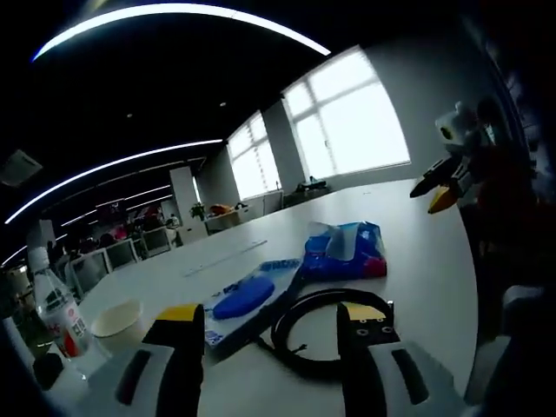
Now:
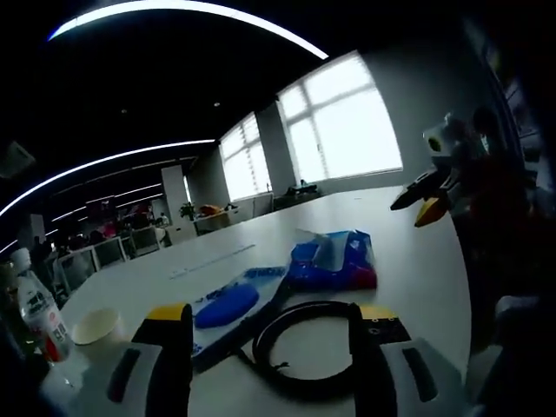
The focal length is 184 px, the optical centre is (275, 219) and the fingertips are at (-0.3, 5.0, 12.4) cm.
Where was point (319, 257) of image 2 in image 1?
[331, 248]
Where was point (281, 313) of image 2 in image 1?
[297, 301]
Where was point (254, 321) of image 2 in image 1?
[271, 310]
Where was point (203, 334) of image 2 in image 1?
[222, 324]
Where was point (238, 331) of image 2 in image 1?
[255, 320]
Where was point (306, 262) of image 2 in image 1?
[319, 253]
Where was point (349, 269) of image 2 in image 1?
[360, 258]
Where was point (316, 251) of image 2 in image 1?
[328, 242]
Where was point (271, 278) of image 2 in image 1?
[286, 270]
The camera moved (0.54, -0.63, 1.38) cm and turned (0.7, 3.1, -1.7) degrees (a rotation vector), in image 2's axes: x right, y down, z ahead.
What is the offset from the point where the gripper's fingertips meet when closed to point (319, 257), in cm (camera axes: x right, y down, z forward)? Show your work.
Same point in image 1: (331, 248)
Lens distortion: small
With the camera's turn undone = (331, 248) rotated by (-0.7, -3.1, 1.7) degrees = (319, 251)
Shift in y = 251 − 257 = -6 px, too small to triangulate
Depth ≈ 26.9 cm
Right of the camera ≈ 6.6 cm
Down from the camera ≈ 5.7 cm
From the fingertips = (right, down, depth) − fingertips = (6.6, 5.7, 26.9) − (-0.3, 5.0, 12.4) = (6.9, 0.7, 14.5) cm
Would the fingertips close on that exact spot? no
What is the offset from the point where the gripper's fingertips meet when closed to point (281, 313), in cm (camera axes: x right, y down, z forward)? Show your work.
Same point in image 1: (297, 301)
Lens distortion: small
With the camera's turn undone = (297, 301) rotated by (-0.7, -3.1, 1.7) degrees = (285, 304)
Shift in y = 304 − 313 = -9 px, too small to triangulate
Depth ≈ 20.4 cm
Right of the camera ≈ 0.8 cm
Down from the camera ≈ 11.3 cm
From the fingertips = (right, down, depth) − fingertips = (0.8, 11.3, 20.4) − (-0.3, 5.0, 12.4) = (1.1, 6.3, 8.0) cm
Would the fingertips close on that exact spot? no
